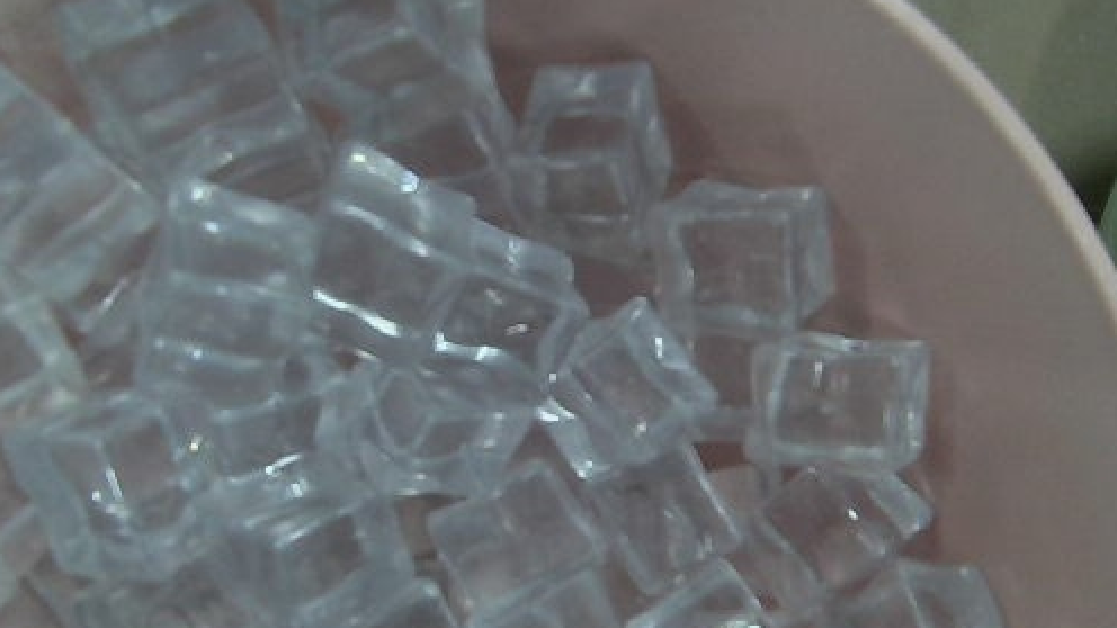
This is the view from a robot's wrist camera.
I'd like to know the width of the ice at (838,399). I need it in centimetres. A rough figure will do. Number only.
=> 3
